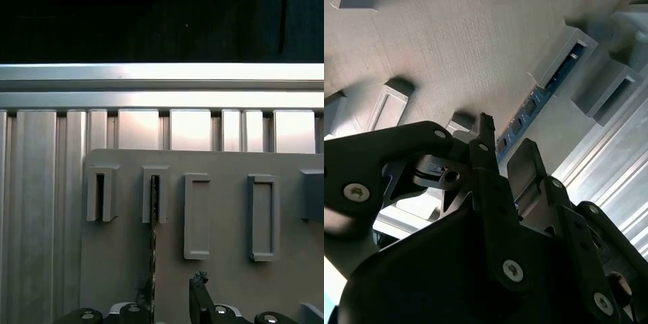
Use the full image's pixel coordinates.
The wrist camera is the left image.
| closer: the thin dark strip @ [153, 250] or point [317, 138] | thin dark strip @ [153, 250] |
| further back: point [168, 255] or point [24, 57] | point [24, 57] |
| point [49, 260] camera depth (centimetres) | 19.3 |
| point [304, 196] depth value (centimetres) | 19.9 |
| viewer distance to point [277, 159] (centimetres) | 20.1 |
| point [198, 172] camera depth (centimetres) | 19.6 |
